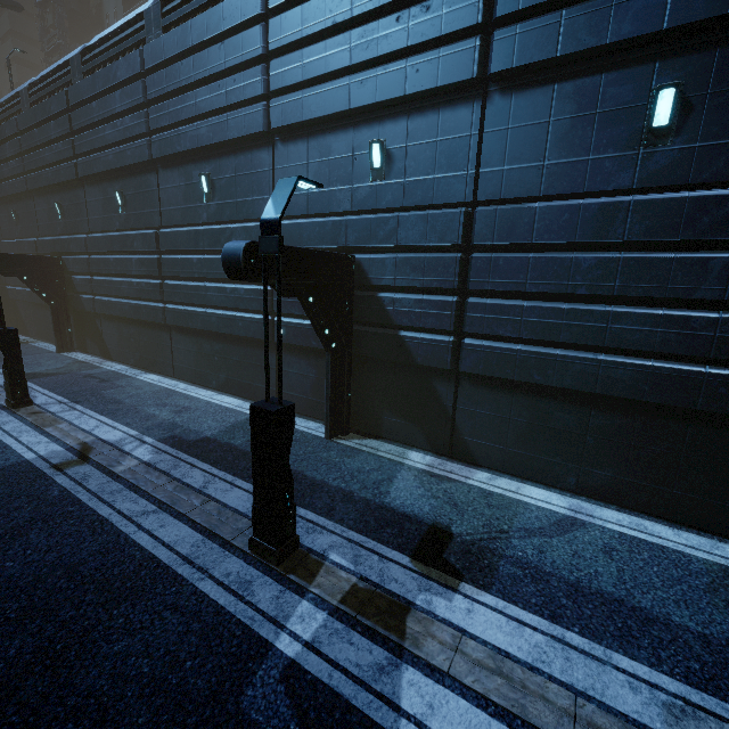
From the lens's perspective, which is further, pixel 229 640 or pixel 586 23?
pixel 586 23

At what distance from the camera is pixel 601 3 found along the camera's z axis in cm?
609

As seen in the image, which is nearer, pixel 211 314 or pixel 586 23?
pixel 586 23

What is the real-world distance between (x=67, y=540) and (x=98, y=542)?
0.52m

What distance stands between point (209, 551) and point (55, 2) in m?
56.6

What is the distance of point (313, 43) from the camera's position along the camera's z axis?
9273 mm

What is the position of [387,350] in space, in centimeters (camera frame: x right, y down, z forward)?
(60, -37, 940)

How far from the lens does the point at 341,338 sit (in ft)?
31.2

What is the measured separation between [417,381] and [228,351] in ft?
24.3

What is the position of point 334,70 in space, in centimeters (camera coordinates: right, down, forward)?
(-73, -716, 887)

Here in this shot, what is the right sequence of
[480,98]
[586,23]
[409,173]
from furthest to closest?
[409,173], [480,98], [586,23]

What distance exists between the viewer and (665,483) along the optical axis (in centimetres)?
692

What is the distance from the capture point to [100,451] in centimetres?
888

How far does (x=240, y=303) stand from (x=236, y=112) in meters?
5.59

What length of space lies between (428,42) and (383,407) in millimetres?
8326

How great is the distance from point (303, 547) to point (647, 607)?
16.6ft

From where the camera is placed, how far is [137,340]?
53.9 ft

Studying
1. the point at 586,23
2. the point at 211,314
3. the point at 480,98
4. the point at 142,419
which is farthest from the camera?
the point at 211,314

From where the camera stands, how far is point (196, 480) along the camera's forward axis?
7.86 metres

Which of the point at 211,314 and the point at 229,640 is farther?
the point at 211,314

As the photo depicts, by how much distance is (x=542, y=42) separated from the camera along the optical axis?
6605 millimetres

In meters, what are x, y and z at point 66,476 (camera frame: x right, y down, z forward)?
(-6.36, 2.40, 7.79)

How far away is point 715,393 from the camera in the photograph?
616 centimetres
